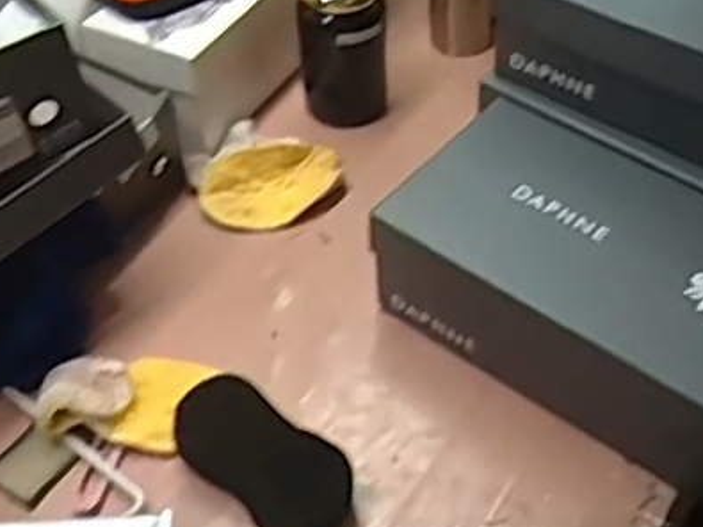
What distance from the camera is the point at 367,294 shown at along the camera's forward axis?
764mm

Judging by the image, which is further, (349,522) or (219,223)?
(219,223)

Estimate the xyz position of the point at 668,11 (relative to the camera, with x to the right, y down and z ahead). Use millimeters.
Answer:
(227, -180, 696)

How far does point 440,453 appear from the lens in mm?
682

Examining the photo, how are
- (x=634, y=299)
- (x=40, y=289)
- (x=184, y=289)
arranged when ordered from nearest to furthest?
(x=634, y=299), (x=40, y=289), (x=184, y=289)

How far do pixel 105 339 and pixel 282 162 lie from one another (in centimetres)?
20.4

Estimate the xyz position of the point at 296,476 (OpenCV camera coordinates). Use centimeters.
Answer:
(-3.5, 13.3, 64.9)

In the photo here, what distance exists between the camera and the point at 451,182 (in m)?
0.697

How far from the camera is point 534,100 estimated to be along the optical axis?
0.754 meters

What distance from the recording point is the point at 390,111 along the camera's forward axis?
0.921 m

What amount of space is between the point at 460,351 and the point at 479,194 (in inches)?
4.49

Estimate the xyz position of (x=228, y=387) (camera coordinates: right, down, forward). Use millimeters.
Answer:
(-81, 80, 669)

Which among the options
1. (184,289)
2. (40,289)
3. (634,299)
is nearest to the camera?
(634,299)

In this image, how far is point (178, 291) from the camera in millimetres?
788

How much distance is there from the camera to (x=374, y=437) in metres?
0.690

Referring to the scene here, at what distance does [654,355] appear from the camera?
598 millimetres

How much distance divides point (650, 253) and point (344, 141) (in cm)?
33.7

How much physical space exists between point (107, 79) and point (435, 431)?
0.391 m

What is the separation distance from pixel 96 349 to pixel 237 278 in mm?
119

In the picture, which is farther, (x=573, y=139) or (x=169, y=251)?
(x=169, y=251)

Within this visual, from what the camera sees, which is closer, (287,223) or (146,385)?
(146,385)

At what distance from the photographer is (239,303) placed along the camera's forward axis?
0.779 m
